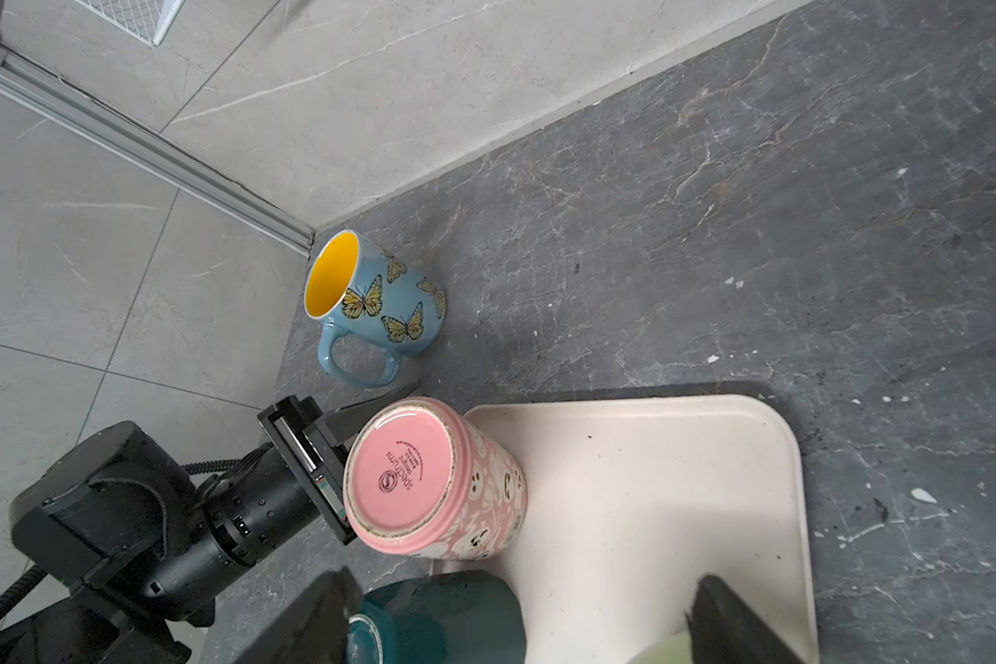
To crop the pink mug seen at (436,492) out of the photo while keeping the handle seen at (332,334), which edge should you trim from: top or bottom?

Bottom

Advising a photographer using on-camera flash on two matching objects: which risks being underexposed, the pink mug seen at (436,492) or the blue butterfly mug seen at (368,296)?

The blue butterfly mug

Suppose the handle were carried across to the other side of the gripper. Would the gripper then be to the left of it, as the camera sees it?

Yes

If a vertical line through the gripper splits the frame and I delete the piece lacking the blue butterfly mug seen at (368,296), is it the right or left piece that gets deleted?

Right

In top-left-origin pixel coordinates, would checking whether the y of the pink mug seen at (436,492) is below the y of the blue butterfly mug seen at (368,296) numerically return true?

No

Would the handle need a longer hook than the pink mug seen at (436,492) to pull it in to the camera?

Yes

